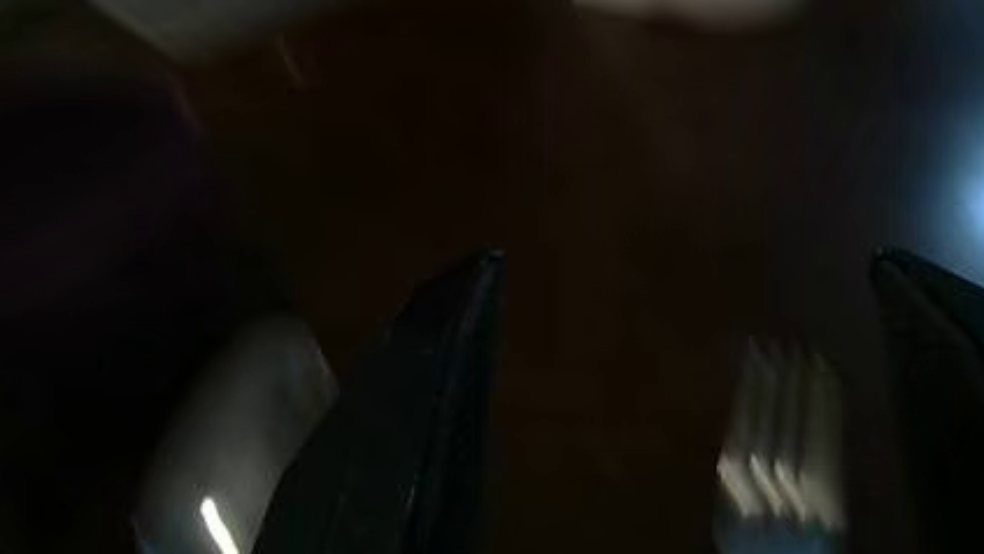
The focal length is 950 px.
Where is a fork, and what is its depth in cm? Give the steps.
Pixel: (780, 506)
Edge pixels: (715, 533), (843, 533)
Size in pixels = 843 − 715 = 128 px
Physical size ≈ 2.7 cm
Distance = focal length × physical size ÷ size in pixels = 950 × 2.7 ÷ 128 = 20.0 cm
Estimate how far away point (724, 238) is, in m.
0.281
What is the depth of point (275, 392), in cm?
21.4
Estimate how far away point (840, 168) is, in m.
0.305
